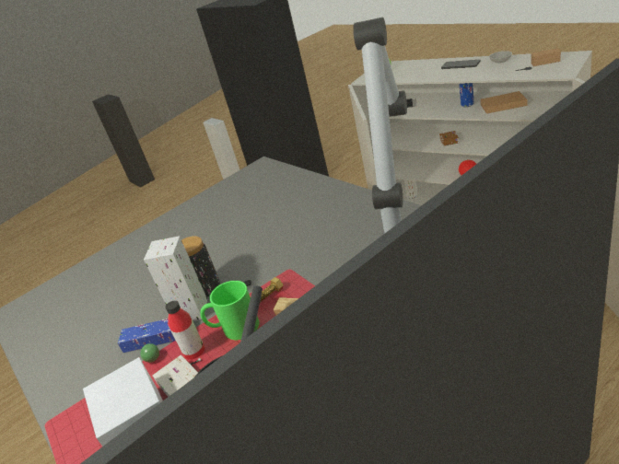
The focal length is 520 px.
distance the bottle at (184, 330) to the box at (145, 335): 16 cm
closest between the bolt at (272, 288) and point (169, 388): point (169, 388)
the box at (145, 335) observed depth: 123 cm
